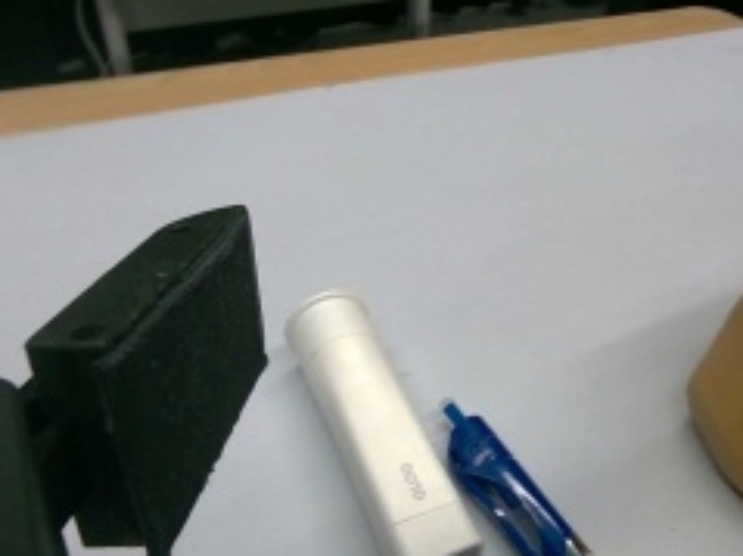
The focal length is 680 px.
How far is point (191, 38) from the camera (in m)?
1.939
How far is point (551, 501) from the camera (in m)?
0.184
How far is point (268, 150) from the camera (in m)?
0.318
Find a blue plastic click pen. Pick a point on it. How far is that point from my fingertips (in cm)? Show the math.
Where the fingertips would meet: at (525, 289), depth ≈ 11.2 cm
Blue plastic click pen: at (495, 483), depth ≈ 17.7 cm
Forward = object depth - fingertip depth = 17.7 - 11.2 = 6.5 cm
Right of the fingertips ≈ -0.2 cm
Down from the fingertips ≈ 5.2 cm
Total distance = sqrt(forward^2 + right^2 + down^2) = sqrt(6.5^2 + (-0.2)^2 + 5.2^2) = 8.3 cm
